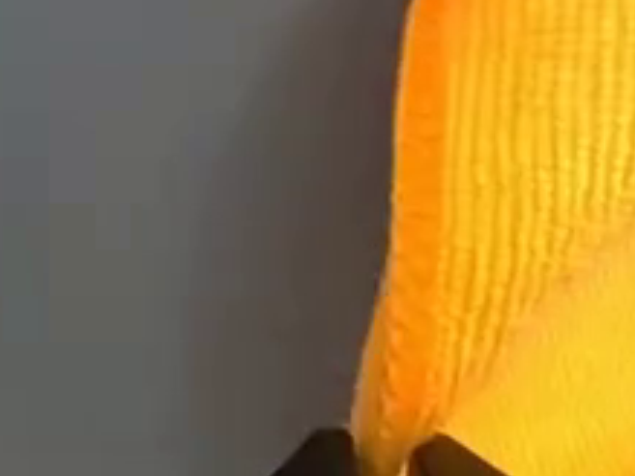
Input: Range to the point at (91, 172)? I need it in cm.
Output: 15.5 centimeters.
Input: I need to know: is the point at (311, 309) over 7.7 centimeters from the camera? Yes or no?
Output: Yes.
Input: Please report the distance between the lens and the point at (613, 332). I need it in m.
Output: I'd say 0.158 meters.
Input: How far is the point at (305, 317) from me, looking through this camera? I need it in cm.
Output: Roughly 16.5 centimeters from the viewpoint.
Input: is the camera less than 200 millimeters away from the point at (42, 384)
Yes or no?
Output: Yes.
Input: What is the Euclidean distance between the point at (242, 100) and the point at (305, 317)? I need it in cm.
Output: approx 3.9 centimeters
